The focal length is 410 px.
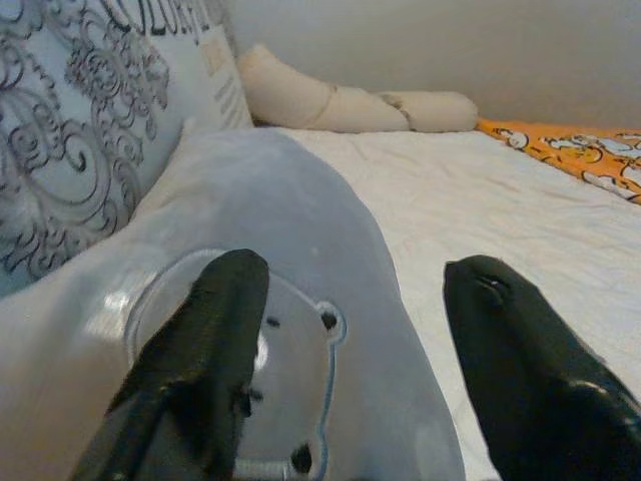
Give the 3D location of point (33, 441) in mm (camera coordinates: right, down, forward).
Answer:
(-74, 51, 104)

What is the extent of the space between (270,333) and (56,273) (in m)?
0.087

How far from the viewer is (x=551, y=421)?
2.44 inches

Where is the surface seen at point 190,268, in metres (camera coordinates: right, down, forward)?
(-0.049, 0.010, 0.151)

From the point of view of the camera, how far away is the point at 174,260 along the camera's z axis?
0.504ft

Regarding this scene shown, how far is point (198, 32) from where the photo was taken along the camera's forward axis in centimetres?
55.5

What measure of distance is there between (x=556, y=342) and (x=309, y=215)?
0.548ft

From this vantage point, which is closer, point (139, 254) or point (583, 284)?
point (139, 254)

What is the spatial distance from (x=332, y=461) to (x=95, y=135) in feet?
0.747

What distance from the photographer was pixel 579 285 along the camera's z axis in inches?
20.78

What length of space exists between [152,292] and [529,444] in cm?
11.9

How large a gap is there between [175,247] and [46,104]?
12.2 centimetres

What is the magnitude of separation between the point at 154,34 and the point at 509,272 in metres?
0.408

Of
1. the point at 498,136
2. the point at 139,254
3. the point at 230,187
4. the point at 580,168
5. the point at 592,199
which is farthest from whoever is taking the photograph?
the point at 498,136

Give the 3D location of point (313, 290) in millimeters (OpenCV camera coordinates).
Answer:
(-4, 21, 177)

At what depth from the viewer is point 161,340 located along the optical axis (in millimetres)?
68

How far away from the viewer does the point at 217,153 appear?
0.276 meters

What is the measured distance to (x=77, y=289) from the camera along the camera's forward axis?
0.457ft

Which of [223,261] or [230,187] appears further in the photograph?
[230,187]

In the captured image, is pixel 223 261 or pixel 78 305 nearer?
pixel 223 261

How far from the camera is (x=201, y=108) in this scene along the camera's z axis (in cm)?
49.8

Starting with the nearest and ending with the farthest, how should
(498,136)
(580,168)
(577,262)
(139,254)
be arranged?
(139,254) → (577,262) → (580,168) → (498,136)

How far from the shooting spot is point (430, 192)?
77.6cm
